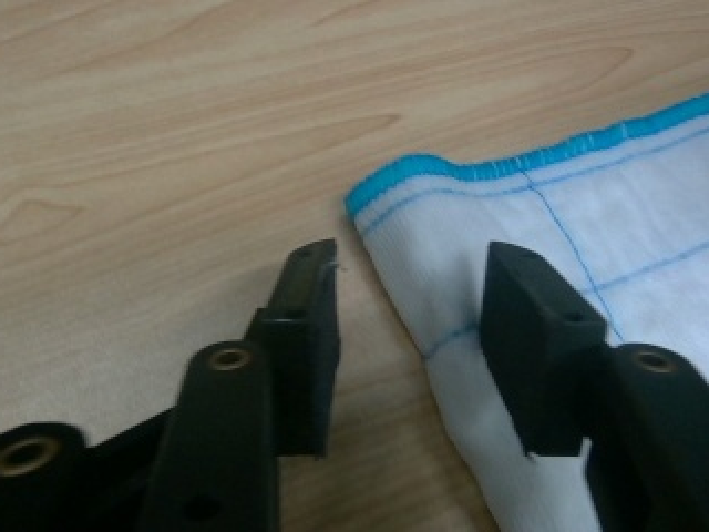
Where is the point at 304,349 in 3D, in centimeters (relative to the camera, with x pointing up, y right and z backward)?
(-1.2, -0.7, -6.9)

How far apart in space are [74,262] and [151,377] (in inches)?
1.41

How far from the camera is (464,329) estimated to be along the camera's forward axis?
9.8 cm

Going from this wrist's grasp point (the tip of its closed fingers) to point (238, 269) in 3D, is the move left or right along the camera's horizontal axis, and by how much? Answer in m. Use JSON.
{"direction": "left", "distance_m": 0.042}

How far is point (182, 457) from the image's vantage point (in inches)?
2.00

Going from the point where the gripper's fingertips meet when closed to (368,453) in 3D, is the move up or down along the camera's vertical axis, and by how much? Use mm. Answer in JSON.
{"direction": "down", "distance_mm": 38}

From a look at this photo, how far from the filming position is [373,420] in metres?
0.11

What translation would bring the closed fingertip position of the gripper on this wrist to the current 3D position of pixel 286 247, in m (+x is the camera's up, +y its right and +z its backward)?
(0.007, -0.030, -0.013)

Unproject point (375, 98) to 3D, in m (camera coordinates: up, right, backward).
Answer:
(0.052, 0.007, -0.150)

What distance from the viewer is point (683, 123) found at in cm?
15.0

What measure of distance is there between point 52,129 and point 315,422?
11.6cm

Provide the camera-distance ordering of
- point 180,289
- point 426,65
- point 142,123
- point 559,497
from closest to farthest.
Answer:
point 559,497
point 180,289
point 142,123
point 426,65

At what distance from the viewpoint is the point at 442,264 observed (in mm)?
101

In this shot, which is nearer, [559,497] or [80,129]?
[559,497]

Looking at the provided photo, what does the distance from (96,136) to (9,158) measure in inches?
0.86

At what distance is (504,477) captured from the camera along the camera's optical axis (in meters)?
0.09

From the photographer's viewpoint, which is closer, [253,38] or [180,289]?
[180,289]

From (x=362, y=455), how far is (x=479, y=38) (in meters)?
0.14

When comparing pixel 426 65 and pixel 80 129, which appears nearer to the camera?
pixel 80 129

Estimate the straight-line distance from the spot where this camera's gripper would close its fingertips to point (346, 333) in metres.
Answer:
0.02

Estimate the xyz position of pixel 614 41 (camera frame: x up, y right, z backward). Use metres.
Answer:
(0.083, 0.097, -0.175)

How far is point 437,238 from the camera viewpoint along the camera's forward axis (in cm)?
10.3

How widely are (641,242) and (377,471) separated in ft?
0.31

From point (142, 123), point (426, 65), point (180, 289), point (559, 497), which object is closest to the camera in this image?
point (559, 497)

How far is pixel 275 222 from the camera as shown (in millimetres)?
127

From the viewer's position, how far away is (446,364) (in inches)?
3.90

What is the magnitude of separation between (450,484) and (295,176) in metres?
0.09
